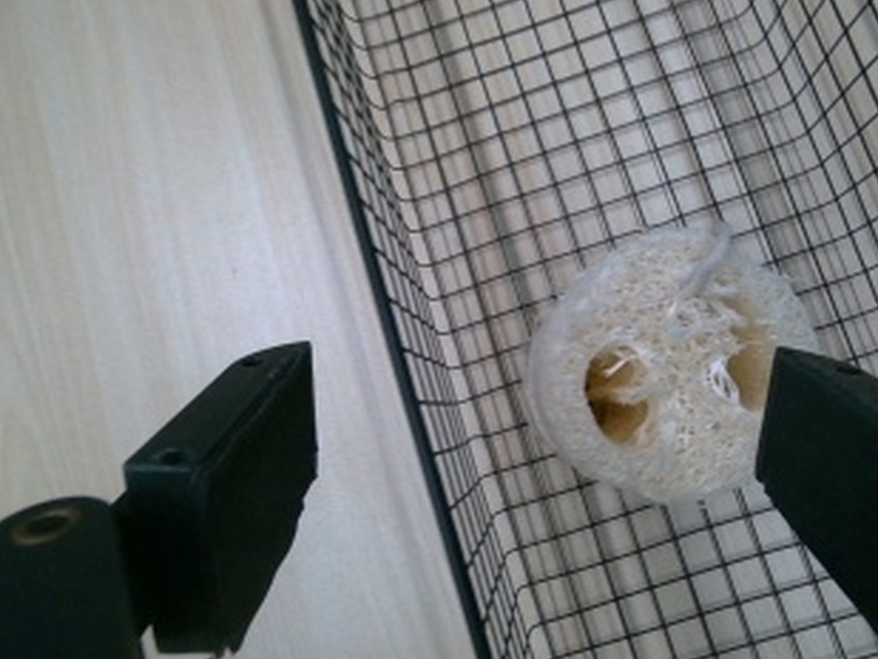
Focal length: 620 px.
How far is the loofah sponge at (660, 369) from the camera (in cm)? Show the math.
Actual size ≈ 6.1 cm
Edges: (605, 481), (728, 235)
Size in the image = √((728 − 605)² + (481 − 235)²) = 275 px
Distance from the camera = focal length × actual size ÷ size in the image = 620 × 6.1 ÷ 275 = 13.8 cm
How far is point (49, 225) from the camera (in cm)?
25.1
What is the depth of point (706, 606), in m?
0.207
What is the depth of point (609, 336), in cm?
13.8
